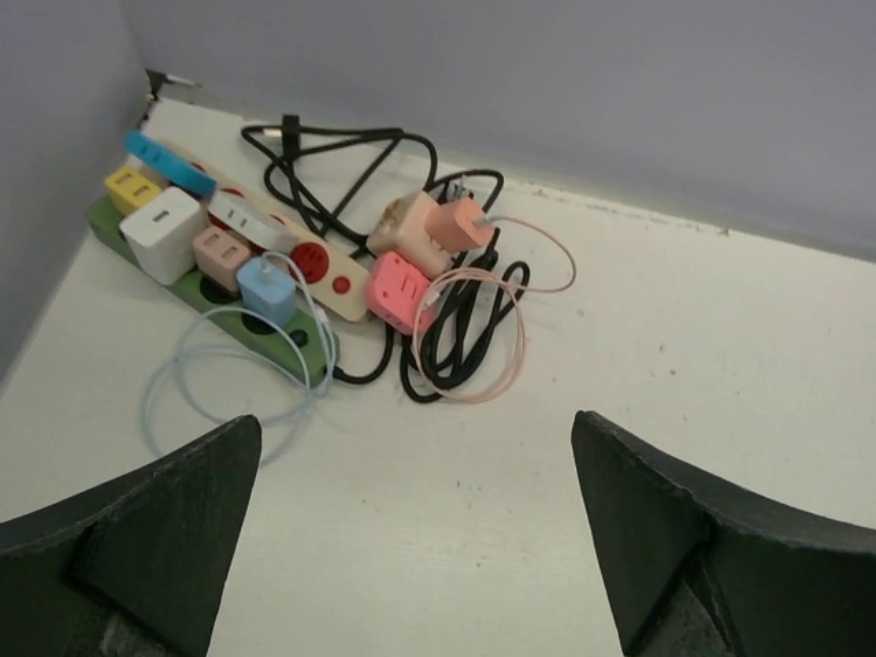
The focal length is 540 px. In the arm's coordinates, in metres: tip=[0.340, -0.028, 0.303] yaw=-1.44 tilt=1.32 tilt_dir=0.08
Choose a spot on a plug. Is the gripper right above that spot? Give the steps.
Plug: pixel (162, 229)
Where the gripper would land: (361, 538)
Offset right in the picture ~ -0.165 m
Offset up in the picture ~ 0.203 m
Picture right, in the arm's axes = (cos(yaw), sin(yaw)) = (cos(-1.44), sin(-1.44)) = (0.130, -0.991)
Picture up, in the arm's axes = (-sin(yaw), cos(yaw)) = (0.991, 0.130)
Move = offset right * picture right + offset up * picture up = -0.165 * (0.130, -0.991) + 0.203 * (0.991, 0.130) = (0.180, 0.190) m
Goal = tip + move = (0.340, -0.028) + (0.180, 0.190) = (0.520, 0.162) m
Length of the move = sqrt(0.180**2 + 0.190**2) = 0.262 m
Lined up (within 0.02 m)? 0.262 >= 0.02, so no
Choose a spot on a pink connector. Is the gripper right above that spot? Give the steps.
Pink connector: pixel (457, 225)
Where the gripper would land: (361, 538)
Offset right in the picture ~ 0.056 m
Offset up in the picture ~ 0.230 m
Picture right, in the arm's axes = (cos(yaw), sin(yaw)) = (cos(-1.44), sin(-1.44)) = (0.130, -0.991)
Picture up, in the arm's axes = (-sin(yaw), cos(yaw)) = (0.991, 0.130)
Move = offset right * picture right + offset up * picture up = 0.056 * (0.130, -0.991) + 0.230 * (0.991, 0.130) = (0.235, -0.026) m
Goal = tip + move = (0.340, -0.028) + (0.235, -0.026) = (0.575, -0.054) m
Length of the move = sqrt(0.235**2 + (-0.026)**2) = 0.236 m
Lined up (within 0.02 m)? 0.236 >= 0.02, so no
